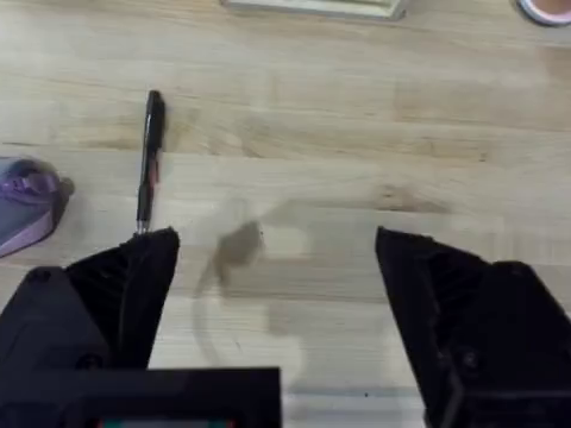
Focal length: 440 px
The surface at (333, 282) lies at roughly 426 mm from the camera.
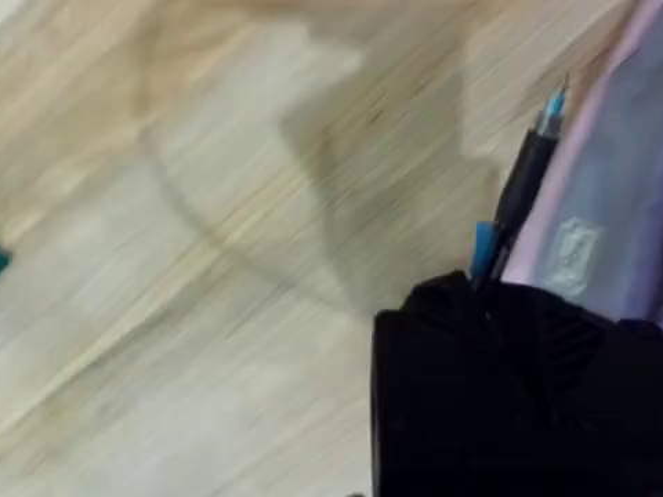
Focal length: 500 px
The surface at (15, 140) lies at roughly 326 mm from the camera.
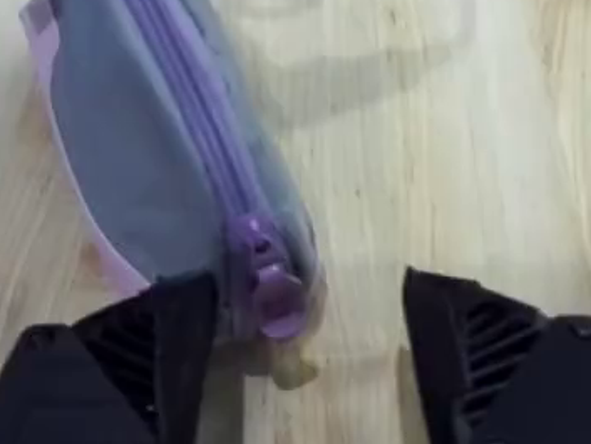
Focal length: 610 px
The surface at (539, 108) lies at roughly 320 mm from the camera.
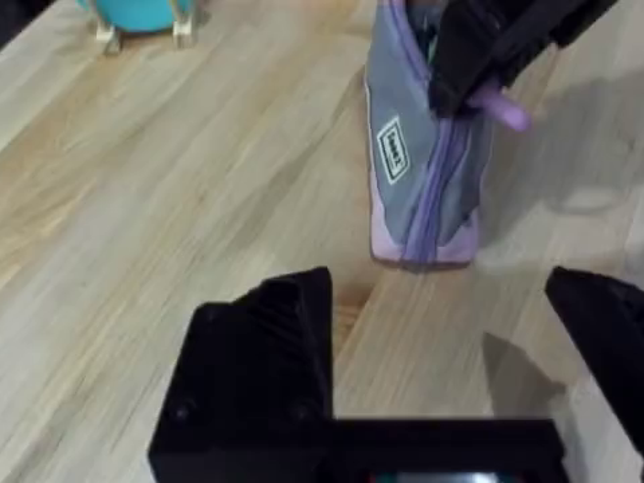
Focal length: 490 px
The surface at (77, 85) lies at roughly 429 mm from the camera.
